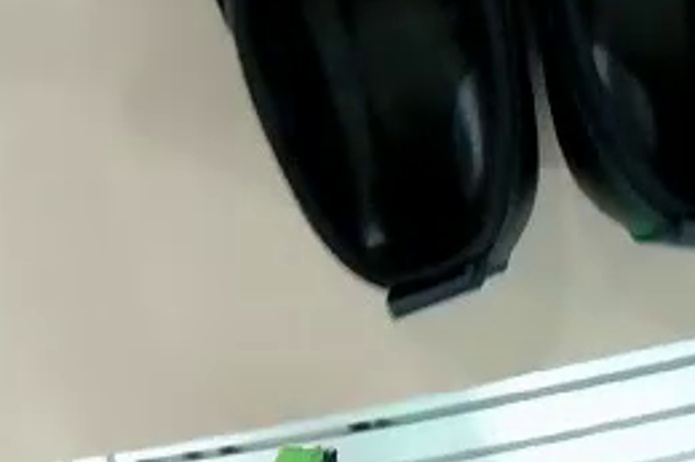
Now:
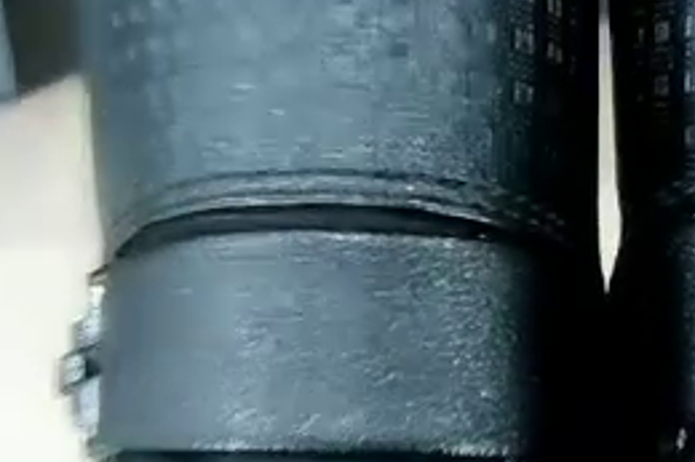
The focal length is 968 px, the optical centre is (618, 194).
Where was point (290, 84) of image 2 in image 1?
out of view
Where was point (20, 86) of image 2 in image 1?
out of view
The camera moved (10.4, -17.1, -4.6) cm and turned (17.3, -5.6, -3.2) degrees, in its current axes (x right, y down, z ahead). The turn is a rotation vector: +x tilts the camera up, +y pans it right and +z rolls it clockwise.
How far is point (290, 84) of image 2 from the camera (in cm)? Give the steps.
Same point in image 1: out of view, so can't triangulate
Depth by eye ≈ 10.1 cm
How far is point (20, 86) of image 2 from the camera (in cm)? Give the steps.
Same point in image 1: out of view, so can't triangulate
Depth by eye ≈ 29.5 cm
